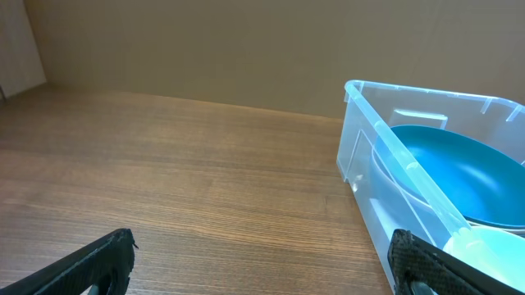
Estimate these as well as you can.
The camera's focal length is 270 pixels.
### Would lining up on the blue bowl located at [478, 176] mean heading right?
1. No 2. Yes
2.

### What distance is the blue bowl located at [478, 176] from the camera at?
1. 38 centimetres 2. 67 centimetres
1.

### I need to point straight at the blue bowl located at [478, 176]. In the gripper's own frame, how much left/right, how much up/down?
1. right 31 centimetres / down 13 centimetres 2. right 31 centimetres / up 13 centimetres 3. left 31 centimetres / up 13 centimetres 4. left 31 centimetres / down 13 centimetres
1.

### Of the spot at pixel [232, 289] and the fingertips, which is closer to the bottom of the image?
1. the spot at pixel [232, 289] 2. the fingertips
1.

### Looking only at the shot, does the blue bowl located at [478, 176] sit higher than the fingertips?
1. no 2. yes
2.

